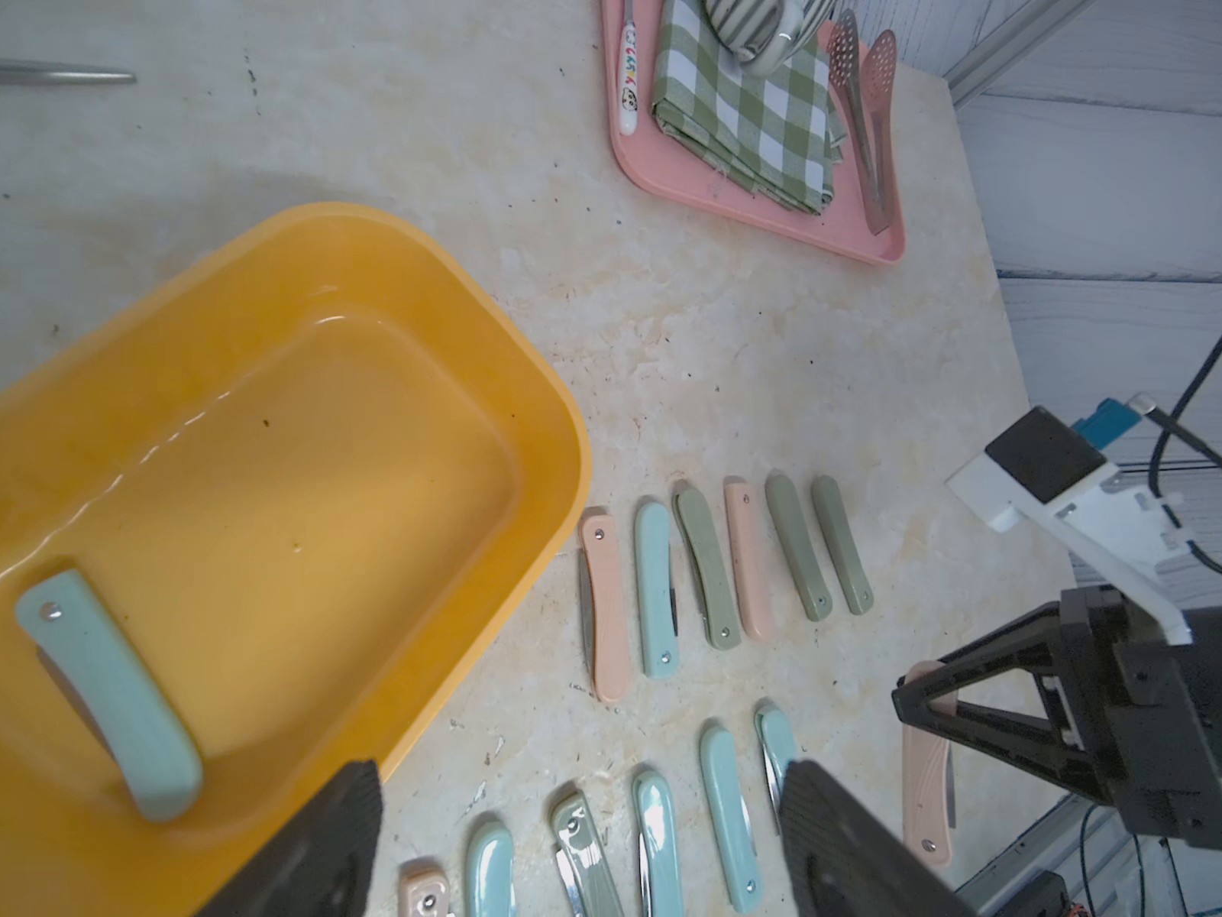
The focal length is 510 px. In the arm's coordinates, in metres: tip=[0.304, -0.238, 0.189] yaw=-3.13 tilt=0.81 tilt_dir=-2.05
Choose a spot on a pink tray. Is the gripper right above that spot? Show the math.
Pink tray: at (663, 166)
Spot straight below the gripper: (426, 681)
Gap right in the image ≈ 0.163 m
Gap up in the image ≈ 0.317 m
Image right, in the arm's axes = (cos(yaw), sin(yaw)) = (cos(-3.13), sin(-3.13)) = (-1.000, -0.012)
Image up, in the arm's axes = (-sin(yaw), cos(yaw)) = (0.012, -1.000)
Move = gap right × image right + gap up × image up = 0.163 × (-1.000, -0.012) + 0.317 × (0.012, -1.000) = (-0.159, -0.319) m
New position = tip + move = (0.304, -0.238) + (-0.159, -0.319) = (0.145, -0.557) m
Distance to move = √((-0.159)² + (-0.319)²) = 0.356 m
Lined up (within 0.02 m)? 0.356 ≥ 0.02, so no
